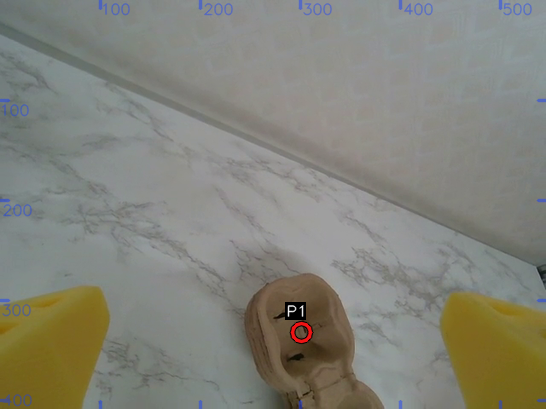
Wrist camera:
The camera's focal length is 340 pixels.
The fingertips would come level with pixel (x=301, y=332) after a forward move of 18.1 centimeters.
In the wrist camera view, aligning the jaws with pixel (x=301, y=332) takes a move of 2.8 centimeters to the right and 23.2 centimeters down.
